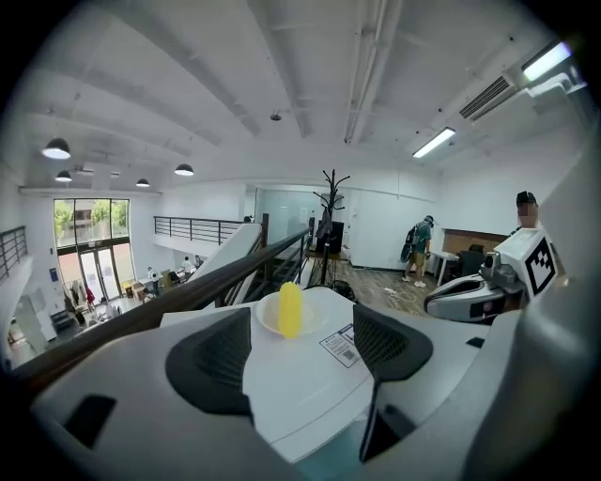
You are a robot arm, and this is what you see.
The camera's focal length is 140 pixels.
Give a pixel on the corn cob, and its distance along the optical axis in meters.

(291, 309), 0.25 metres

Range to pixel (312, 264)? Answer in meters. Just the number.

3.32

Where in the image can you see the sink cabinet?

Sink cabinet not found.

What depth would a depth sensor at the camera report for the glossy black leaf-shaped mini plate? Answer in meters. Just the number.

Not in the image.

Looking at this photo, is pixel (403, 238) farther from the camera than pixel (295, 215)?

No.

